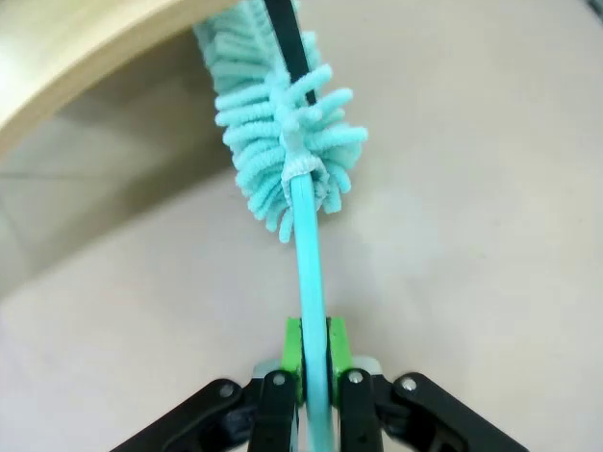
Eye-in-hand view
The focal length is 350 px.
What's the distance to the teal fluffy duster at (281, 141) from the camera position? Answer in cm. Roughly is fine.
15 cm

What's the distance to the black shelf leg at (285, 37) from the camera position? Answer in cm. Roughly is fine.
13 cm

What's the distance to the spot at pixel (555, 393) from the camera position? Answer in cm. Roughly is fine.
19 cm

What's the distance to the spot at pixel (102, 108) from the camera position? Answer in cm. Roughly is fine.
30 cm

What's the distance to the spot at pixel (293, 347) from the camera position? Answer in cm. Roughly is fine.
12 cm

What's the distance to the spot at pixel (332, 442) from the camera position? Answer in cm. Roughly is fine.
11 cm

